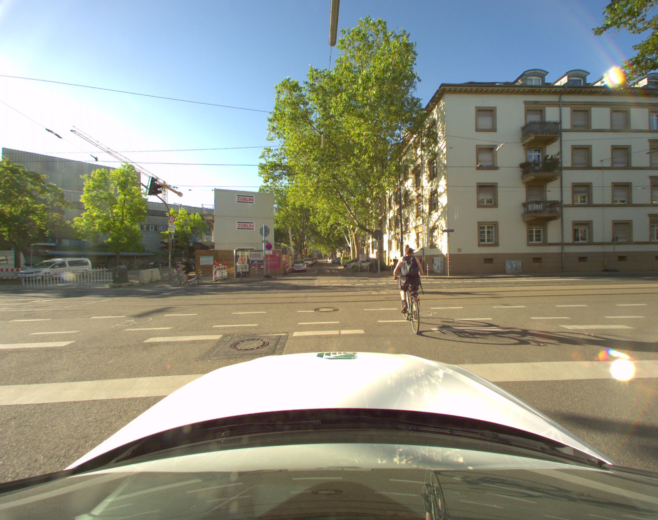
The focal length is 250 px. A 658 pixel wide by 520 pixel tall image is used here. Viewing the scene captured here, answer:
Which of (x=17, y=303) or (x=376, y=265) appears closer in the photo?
(x=17, y=303)

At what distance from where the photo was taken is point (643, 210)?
68.9 ft

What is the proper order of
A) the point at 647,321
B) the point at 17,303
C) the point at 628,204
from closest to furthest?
the point at 647,321, the point at 17,303, the point at 628,204

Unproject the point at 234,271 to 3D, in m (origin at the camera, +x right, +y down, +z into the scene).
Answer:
(-8.27, 1.02, 20.57)

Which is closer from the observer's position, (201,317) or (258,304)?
(201,317)

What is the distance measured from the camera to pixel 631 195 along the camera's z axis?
21.0 metres

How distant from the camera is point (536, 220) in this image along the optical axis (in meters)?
20.5

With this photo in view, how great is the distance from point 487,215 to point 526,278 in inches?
240

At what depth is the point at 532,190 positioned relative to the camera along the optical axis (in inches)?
816

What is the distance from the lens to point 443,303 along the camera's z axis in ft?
26.9

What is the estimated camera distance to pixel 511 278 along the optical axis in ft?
55.9

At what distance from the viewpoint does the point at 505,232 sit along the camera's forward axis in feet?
66.9

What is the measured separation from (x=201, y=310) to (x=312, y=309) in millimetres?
3477

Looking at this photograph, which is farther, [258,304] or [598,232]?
[598,232]

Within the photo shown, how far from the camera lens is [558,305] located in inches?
303

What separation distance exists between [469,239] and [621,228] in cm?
1358

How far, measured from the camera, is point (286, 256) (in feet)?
96.7

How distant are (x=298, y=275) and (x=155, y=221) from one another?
55509 mm

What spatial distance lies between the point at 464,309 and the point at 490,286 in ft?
21.8

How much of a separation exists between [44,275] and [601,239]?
46880mm

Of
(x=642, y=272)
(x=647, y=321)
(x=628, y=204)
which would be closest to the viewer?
(x=647, y=321)

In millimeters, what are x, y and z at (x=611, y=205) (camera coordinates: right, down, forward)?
(23451, -4422, 20796)

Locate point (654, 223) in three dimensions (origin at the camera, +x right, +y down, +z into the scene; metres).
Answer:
(27.74, -3.00, 21.25)
